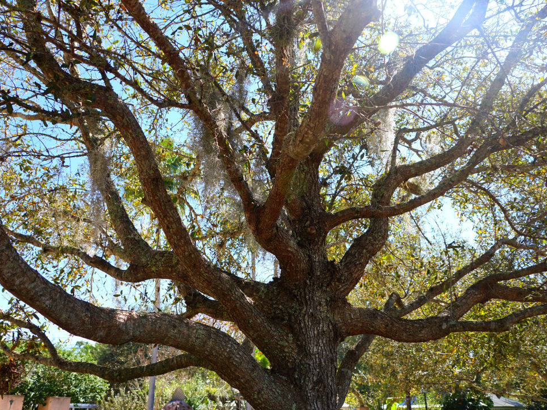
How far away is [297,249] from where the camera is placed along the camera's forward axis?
462 cm

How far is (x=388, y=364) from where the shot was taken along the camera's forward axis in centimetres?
1001

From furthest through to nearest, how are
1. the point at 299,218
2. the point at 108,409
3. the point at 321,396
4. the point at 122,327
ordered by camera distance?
1. the point at 108,409
2. the point at 299,218
3. the point at 321,396
4. the point at 122,327

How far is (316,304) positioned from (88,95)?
3178 millimetres

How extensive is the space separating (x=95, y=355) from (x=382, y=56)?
28.9 meters

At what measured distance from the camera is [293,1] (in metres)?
3.89

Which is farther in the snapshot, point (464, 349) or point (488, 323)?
point (464, 349)

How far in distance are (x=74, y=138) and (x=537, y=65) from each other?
5.78 metres

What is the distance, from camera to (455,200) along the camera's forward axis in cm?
735

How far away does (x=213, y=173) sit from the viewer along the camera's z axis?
14.0 ft

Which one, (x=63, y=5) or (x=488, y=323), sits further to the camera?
(x=488, y=323)

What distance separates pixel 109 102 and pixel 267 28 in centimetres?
170

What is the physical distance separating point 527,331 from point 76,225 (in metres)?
7.71

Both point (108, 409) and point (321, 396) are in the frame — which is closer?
point (321, 396)

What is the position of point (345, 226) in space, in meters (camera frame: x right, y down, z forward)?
(1.17, 0.36, 6.68)

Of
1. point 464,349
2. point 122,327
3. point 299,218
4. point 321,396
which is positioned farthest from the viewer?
point 464,349

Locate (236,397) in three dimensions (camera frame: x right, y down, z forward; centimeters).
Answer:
(-127, 668, 1417)

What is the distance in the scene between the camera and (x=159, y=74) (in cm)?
416

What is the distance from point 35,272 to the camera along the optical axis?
119 inches

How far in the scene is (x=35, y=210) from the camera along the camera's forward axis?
18.2 ft

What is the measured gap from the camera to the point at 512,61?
14.7ft

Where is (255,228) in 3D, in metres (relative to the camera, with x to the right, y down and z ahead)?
(-0.19, 0.25, 4.26)

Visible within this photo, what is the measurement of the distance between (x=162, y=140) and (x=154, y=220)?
4.66 ft
